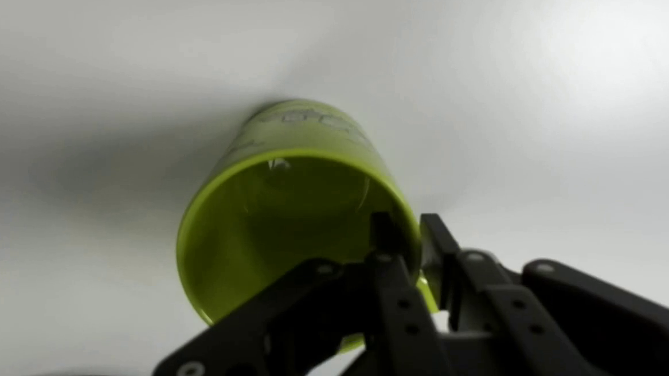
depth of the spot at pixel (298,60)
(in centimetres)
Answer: About 21.4 centimetres
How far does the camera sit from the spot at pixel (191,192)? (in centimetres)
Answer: About 23.8 centimetres
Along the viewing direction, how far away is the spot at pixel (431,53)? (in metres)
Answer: About 0.215 metres
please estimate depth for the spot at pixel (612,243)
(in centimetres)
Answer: About 26.0 centimetres
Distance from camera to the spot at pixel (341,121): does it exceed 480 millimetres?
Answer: No
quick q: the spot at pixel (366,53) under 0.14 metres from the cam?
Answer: No
